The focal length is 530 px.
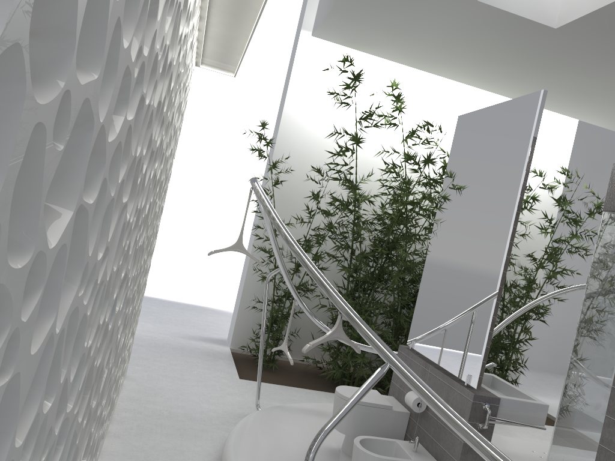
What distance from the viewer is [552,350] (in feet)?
35.7

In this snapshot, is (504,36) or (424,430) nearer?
(424,430)

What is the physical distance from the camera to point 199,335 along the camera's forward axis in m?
7.46

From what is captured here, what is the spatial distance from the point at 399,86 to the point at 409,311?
3149mm

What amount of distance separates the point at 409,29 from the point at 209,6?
2.46 meters

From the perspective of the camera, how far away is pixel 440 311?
4076 mm

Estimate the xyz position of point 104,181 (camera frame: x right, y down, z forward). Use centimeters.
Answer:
(-45, -11, 118)

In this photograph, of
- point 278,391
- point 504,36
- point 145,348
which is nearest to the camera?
point 504,36

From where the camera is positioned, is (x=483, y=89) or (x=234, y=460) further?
(x=483, y=89)

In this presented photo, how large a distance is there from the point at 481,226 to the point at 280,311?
11.6 ft

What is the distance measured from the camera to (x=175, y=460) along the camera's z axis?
3.73 meters

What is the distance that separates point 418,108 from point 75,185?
715cm

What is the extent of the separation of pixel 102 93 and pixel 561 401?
5112mm

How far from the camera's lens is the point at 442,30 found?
5.28 metres

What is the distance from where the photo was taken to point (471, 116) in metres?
4.28

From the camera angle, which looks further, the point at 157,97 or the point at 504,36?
the point at 504,36

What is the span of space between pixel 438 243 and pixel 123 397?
9.90ft

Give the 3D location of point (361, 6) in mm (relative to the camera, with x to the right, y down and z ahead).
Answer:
(526, -2164, 5152)

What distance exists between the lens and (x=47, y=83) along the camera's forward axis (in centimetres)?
64

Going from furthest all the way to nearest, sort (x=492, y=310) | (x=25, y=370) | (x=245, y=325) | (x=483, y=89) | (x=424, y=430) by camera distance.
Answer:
1. (x=245, y=325)
2. (x=483, y=89)
3. (x=424, y=430)
4. (x=492, y=310)
5. (x=25, y=370)

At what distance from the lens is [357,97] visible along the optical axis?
7363 millimetres

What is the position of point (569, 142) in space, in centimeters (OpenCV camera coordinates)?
(401, -135, 816)

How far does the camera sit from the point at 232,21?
12.9 ft
